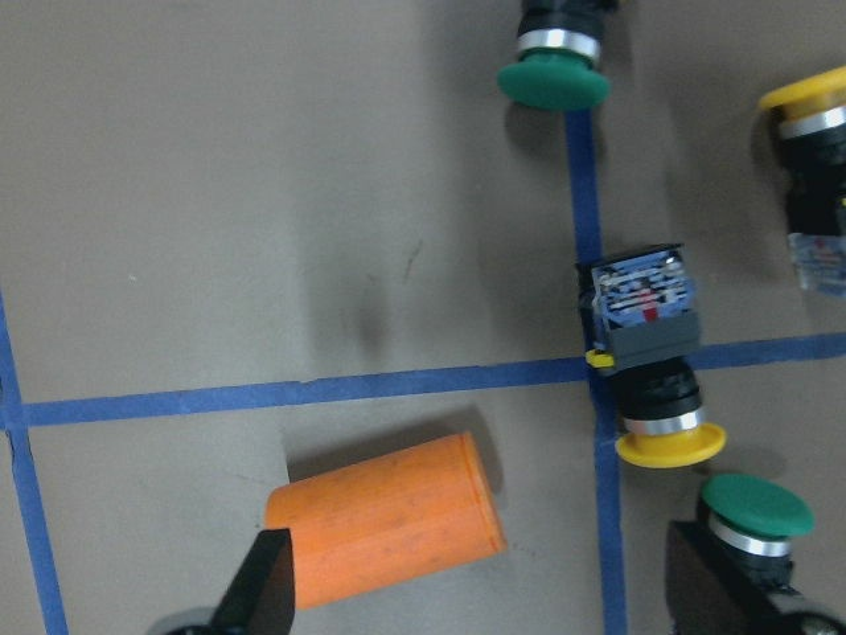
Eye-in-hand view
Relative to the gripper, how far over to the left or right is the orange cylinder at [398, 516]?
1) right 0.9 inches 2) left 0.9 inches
2
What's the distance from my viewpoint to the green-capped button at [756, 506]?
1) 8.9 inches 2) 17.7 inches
1
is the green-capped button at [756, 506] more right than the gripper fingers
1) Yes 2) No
1
